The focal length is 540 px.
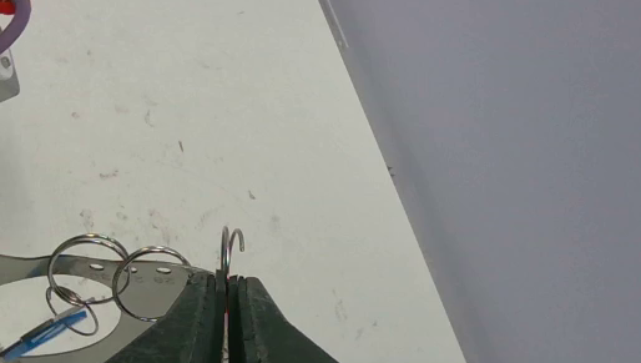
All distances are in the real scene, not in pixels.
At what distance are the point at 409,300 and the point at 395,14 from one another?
421mm

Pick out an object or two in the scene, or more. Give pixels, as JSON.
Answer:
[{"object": "keyring", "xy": [228, 243]}]

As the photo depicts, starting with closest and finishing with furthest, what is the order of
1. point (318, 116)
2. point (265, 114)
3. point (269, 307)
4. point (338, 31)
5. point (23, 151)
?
point (269, 307) → point (23, 151) → point (265, 114) → point (318, 116) → point (338, 31)

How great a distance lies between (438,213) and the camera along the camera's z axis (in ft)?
2.64

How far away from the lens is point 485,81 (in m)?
0.76

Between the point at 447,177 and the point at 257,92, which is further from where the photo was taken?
the point at 447,177

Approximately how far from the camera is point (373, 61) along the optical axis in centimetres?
87.2

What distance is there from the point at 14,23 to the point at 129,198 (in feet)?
0.69

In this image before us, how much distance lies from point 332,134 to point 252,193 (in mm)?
202

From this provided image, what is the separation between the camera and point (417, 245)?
2.531ft

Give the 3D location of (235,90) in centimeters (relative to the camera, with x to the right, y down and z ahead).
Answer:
(-10.1, -10.6, 63.3)

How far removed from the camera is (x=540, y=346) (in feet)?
2.35

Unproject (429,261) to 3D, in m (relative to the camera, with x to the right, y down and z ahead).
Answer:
(0.151, 0.114, 0.794)

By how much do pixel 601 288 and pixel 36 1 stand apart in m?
0.68

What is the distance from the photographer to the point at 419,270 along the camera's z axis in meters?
0.75

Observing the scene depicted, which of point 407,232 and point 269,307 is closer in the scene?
point 269,307

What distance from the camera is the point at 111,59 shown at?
516 mm

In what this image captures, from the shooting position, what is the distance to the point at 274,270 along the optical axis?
1.815ft
